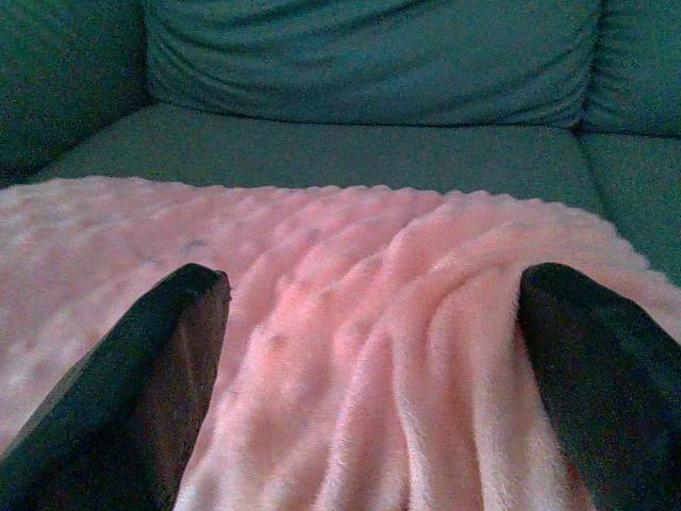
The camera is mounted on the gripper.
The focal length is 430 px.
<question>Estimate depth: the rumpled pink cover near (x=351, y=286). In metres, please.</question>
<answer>approximately 0.131 m</answer>
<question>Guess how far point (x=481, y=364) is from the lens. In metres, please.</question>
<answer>approximately 0.087 m</answer>
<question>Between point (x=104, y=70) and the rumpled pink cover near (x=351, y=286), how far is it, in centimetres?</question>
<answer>approximately 47.0 cm</answer>
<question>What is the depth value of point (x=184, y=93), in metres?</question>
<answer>approximately 0.481 m</answer>
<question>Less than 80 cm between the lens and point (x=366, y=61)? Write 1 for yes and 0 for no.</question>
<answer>1</answer>
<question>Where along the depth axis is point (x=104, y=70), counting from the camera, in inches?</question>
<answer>approximately 18.3 in</answer>
